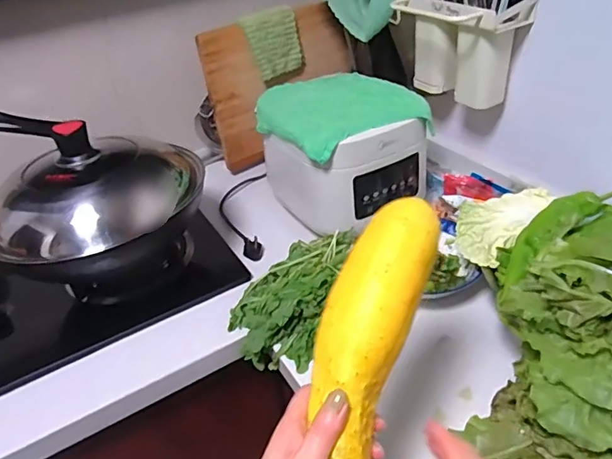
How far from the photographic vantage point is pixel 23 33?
793 mm

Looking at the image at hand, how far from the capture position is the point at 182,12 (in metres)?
0.950

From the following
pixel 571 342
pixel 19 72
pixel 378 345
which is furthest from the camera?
pixel 19 72

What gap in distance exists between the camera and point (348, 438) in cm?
35.0

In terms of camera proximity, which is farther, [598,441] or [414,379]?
[414,379]

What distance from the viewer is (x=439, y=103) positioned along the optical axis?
0.963 meters

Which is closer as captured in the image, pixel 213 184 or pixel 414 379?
pixel 414 379

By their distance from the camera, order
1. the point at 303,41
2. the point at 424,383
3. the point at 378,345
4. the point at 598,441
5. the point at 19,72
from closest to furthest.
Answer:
the point at 378,345, the point at 598,441, the point at 424,383, the point at 19,72, the point at 303,41

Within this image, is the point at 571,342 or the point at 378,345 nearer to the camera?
the point at 378,345

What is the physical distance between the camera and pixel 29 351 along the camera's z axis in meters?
0.830

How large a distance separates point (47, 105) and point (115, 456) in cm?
63.8

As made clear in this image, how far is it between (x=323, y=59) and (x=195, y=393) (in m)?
0.699

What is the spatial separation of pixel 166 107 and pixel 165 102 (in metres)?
0.012

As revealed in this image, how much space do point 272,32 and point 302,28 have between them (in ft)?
0.244

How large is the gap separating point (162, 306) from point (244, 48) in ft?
1.648

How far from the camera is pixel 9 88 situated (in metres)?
0.864

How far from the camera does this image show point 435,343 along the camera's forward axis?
24.83 inches

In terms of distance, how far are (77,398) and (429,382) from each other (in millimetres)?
431

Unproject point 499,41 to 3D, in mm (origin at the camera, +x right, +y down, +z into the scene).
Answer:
(286, -277, 714)

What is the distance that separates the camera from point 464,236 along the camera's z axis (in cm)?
66.1

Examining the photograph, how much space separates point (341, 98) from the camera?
0.806 m

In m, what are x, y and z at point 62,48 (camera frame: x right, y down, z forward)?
(-0.428, -0.318, 0.857)

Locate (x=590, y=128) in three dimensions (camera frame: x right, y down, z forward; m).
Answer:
(0.490, -0.174, 0.833)
